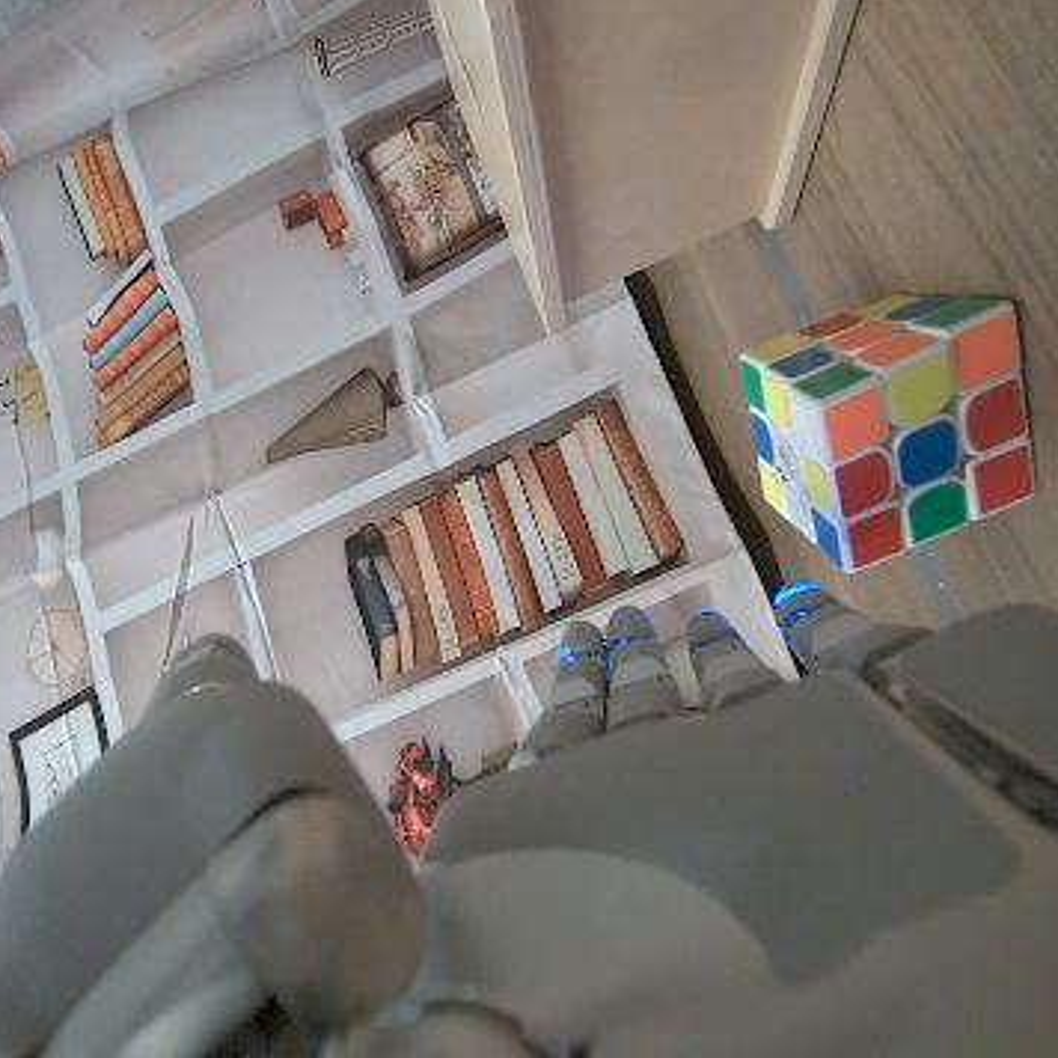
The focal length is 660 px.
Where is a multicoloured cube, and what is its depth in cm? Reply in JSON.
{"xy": [890, 387], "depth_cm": 18.3}
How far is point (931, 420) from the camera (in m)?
0.187
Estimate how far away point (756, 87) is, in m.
0.219
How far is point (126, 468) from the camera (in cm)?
63.2
